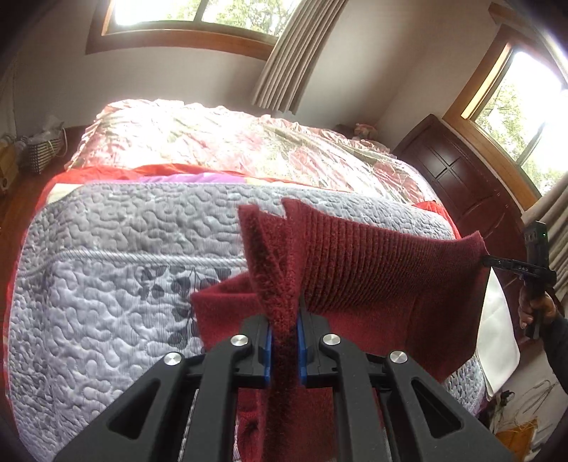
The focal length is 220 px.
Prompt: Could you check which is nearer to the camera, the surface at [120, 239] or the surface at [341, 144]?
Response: surface at [120, 239]

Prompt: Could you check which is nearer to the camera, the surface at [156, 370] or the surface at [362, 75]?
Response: surface at [156, 370]

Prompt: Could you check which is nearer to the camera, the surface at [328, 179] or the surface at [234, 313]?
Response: surface at [234, 313]

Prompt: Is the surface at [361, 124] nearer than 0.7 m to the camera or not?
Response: nope

